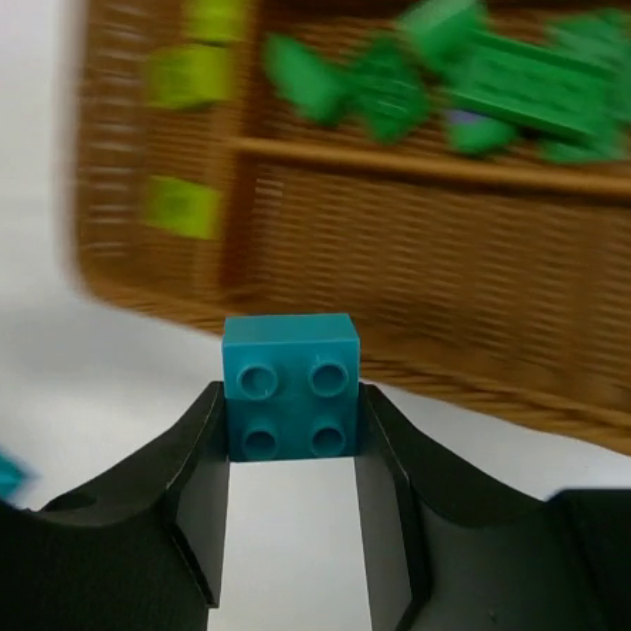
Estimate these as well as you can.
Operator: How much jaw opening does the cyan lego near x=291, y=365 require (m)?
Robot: Approximately 0.031 m
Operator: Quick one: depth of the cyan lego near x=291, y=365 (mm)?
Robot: Approximately 127 mm
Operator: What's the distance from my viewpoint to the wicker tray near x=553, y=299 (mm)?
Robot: Approximately 278 mm
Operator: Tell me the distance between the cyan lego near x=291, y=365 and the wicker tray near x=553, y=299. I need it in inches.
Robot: Approximately 7.8 in
